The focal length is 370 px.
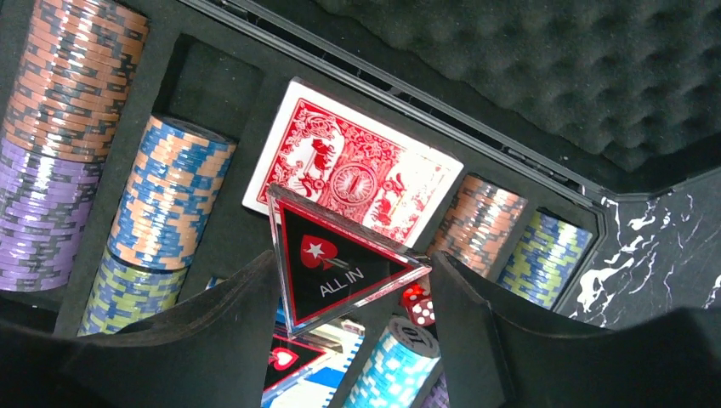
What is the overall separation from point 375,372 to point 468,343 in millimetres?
148

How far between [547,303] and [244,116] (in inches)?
7.93

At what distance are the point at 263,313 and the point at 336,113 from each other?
0.10 meters

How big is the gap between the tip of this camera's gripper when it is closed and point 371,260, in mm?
7

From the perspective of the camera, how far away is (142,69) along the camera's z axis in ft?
0.53

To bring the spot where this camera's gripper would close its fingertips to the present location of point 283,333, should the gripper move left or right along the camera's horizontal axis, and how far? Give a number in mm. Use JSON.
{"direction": "left", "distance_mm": 37}

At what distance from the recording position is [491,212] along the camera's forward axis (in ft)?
0.63

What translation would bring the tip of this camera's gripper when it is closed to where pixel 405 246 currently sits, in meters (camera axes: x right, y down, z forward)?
(0.020, -0.003, 0.005)

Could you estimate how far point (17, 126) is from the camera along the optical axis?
148 millimetres

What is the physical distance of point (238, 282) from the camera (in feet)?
0.34

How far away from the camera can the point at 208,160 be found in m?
0.16

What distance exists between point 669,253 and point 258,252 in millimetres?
335

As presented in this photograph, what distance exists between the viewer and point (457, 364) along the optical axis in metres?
0.10

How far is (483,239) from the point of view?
0.19 meters

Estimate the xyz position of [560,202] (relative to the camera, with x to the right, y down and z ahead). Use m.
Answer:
(0.118, -0.003, 0.217)

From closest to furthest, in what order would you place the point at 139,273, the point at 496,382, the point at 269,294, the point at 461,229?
the point at 496,382 < the point at 269,294 < the point at 139,273 < the point at 461,229

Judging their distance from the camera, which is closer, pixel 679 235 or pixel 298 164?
pixel 298 164

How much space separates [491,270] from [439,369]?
0.07 m

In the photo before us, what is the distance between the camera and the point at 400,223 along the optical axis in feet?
0.63

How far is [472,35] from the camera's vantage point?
0.561ft

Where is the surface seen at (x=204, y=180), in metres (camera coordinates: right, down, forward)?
(-0.072, -0.012, 0.168)

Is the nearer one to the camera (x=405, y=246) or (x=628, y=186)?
(x=405, y=246)

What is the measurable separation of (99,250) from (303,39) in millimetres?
143

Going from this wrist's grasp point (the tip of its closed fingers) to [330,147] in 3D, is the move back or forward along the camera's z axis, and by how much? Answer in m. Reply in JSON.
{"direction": "forward", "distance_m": 0.022}

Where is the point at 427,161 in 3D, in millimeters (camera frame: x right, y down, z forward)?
(32, -23, 179)

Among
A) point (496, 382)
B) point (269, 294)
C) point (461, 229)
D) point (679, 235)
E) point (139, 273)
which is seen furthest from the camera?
point (679, 235)

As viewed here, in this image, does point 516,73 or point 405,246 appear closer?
point 405,246
